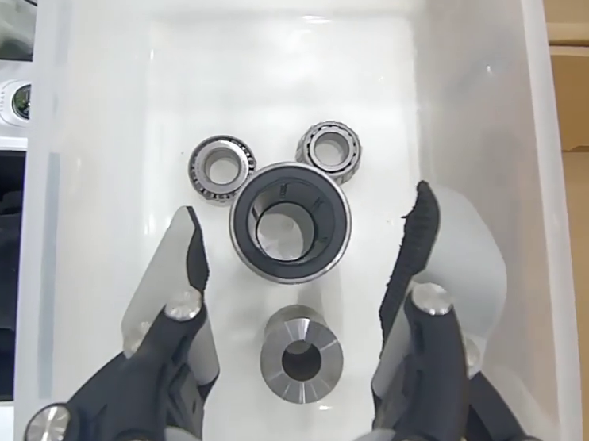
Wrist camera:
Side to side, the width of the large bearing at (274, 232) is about 50 millimeters.
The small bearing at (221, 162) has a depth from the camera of 220 millimeters.
